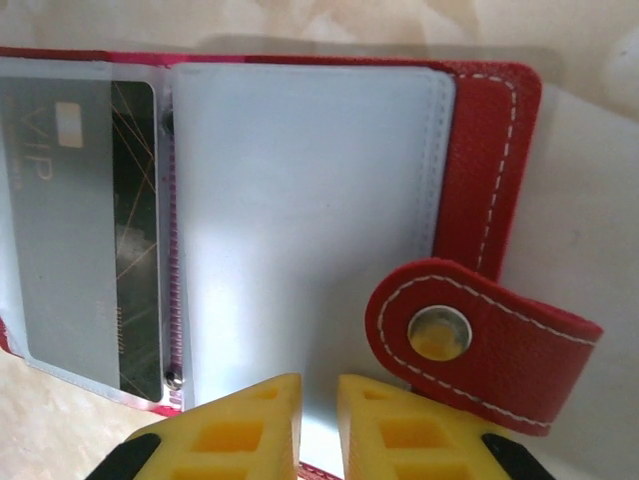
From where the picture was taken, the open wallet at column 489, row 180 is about 6.9 centimetres away.
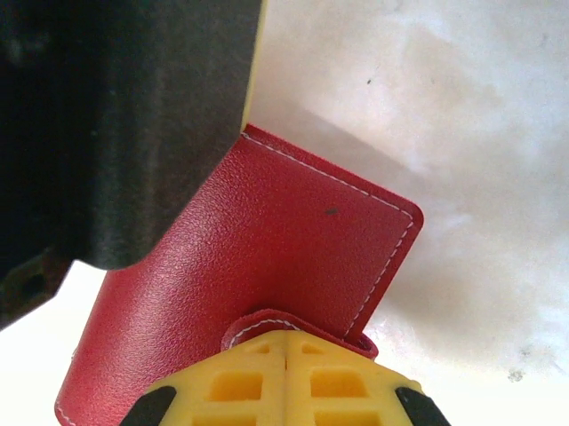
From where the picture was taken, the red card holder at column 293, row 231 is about 9.0 centimetres away.
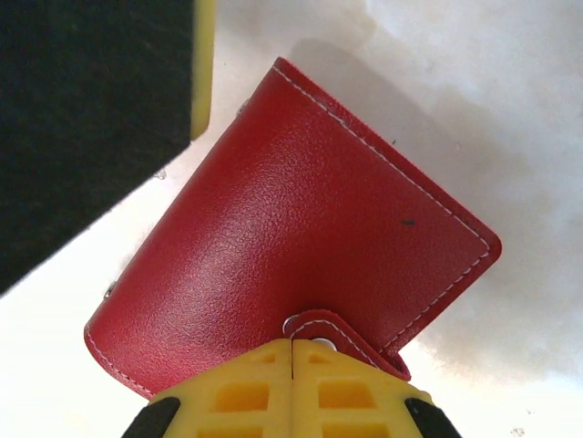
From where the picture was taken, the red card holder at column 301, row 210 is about 9.1 centimetres away.
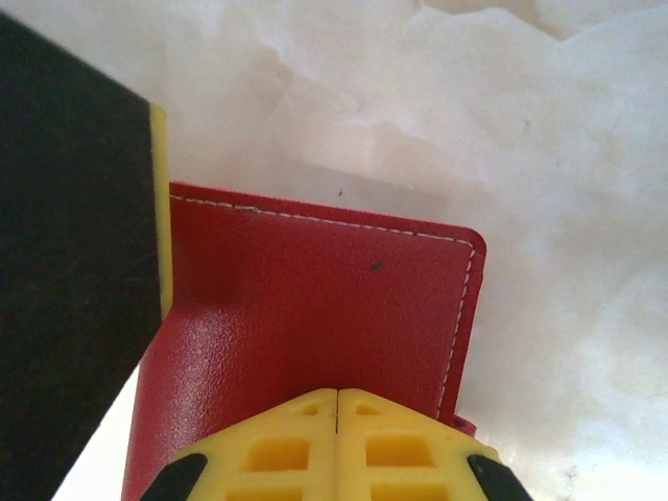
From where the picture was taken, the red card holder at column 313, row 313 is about 9.5 centimetres away.
